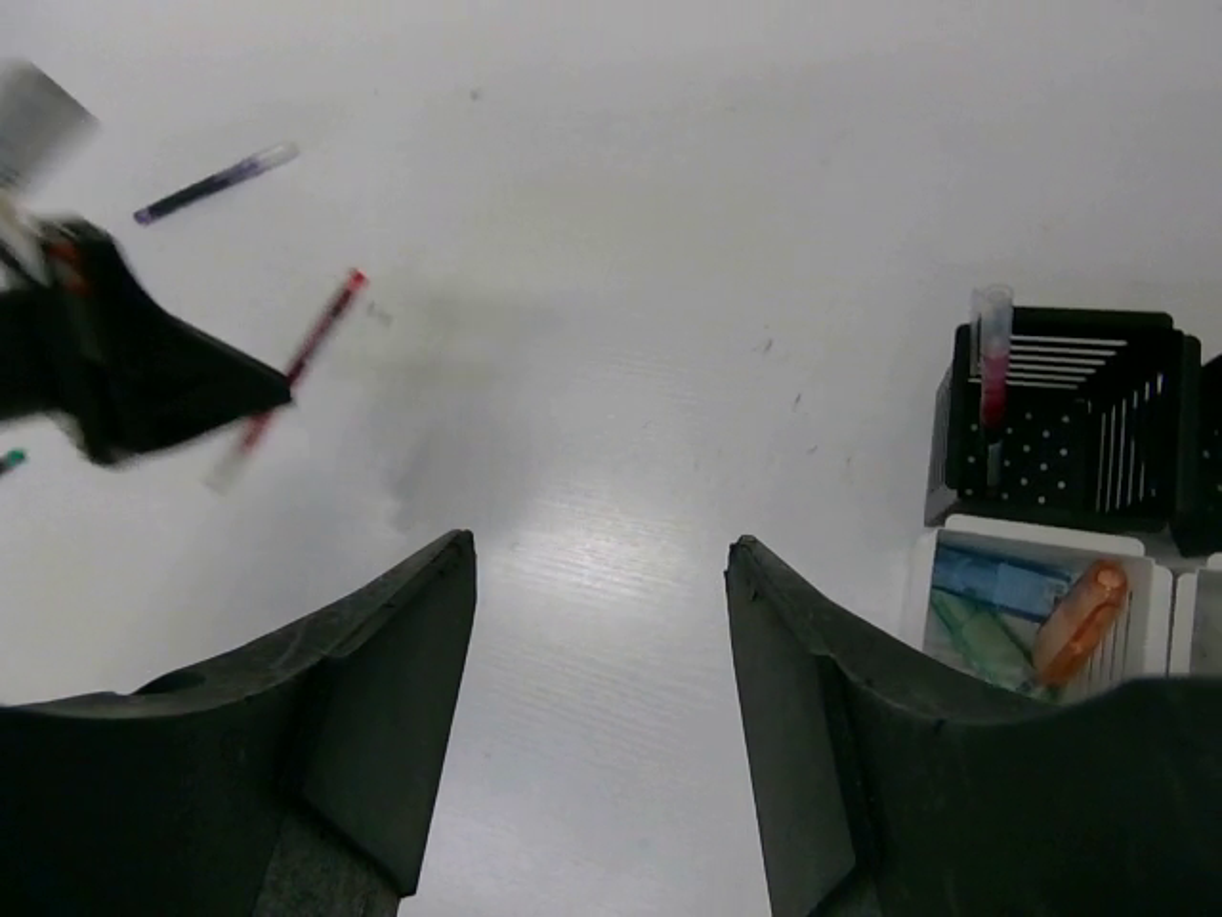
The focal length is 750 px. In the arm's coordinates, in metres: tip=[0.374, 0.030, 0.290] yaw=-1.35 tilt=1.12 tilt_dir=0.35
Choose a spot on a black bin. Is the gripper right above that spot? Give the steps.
Black bin: pixel (1104, 409)
Going straight down, the gripper lands at: (751, 600)
Gap right in the image ~ 0.174 m
Gap up in the image ~ 0.088 m
Image right, in the arm's axes = (cos(yaw), sin(yaw)) = (cos(-1.35), sin(-1.35)) = (0.219, -0.976)
Image up, in the arm's axes = (-sin(yaw), cos(yaw)) = (0.976, 0.219)
Move = gap right * image right + gap up * image up = 0.174 * (0.219, -0.976) + 0.088 * (0.976, 0.219) = (0.124, -0.151) m
Target = tip + move = (0.374, 0.030) + (0.124, -0.151) = (0.498, -0.121) m
Distance to move = sqrt(0.124**2 + (-0.151)**2) = 0.195 m
Lined up (within 0.02 m)? 0.195 >= 0.02, so no
